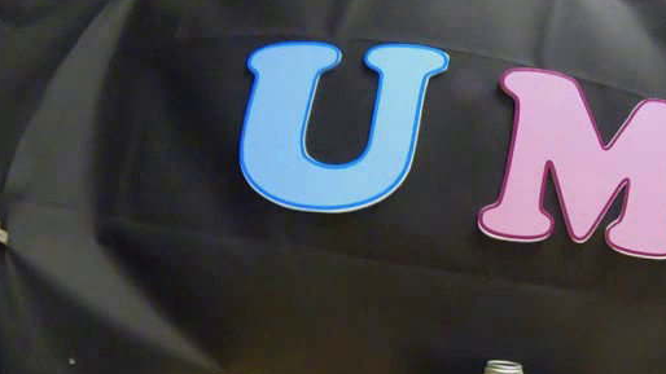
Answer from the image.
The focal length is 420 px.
**Question:** depth check: the point at (x=220, y=159) vs the point at (x=662, y=155), which is farther
**Answer:** point at (x=220, y=159)

**Question:** The point at (x=577, y=262) further away than the point at (x=276, y=11)?
**Answer:** No.

**Question:** How distant is the point at (x=245, y=297) from the point at (x=577, y=262), in centimeters? Just the number.
**Answer:** 51.4

**Question:** need distance the point at (x=662, y=155) to the point at (x=276, y=11)
Use centimeters. Just the number.
**Answer:** 73.3

**Question:** Measure the point at (x=319, y=27) to the point at (x=220, y=159), straight line. Use centimeters. Just the number.
**Answer:** 29.4

**Question:** The point at (x=305, y=47) is how far from the camera, in centimeters? Just the number.
**Answer:** 69.0

**Question:** How far does the camera sit from the point at (x=319, y=27), in centimeters? Just the number.
**Answer:** 69.5

**Question:** Please tell me the depth of the point at (x=245, y=297) as seen from the camera. Use centimeters. Just the number.
**Answer:** 64.2

